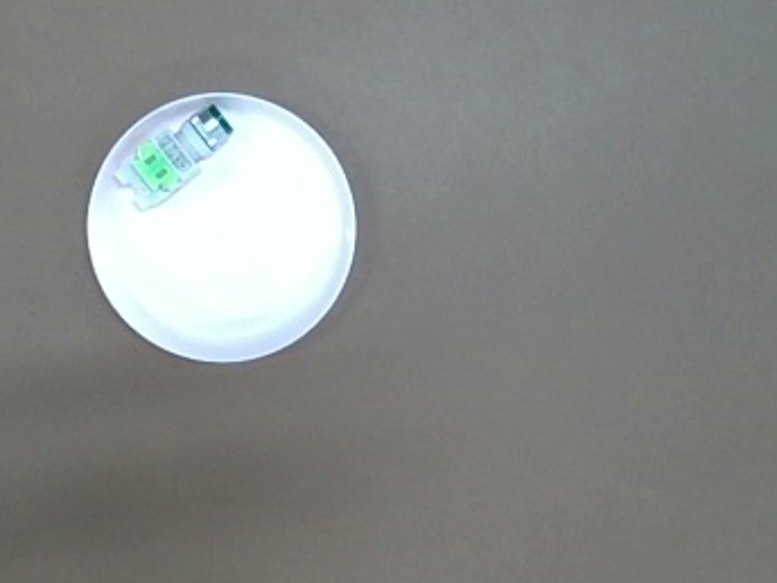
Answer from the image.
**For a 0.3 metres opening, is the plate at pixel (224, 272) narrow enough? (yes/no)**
yes

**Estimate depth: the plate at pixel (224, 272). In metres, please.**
0.612 metres

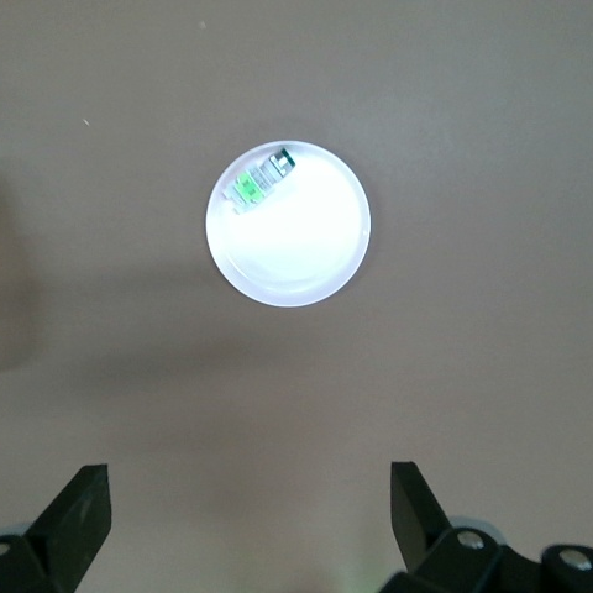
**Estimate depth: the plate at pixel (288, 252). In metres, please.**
0.551 metres

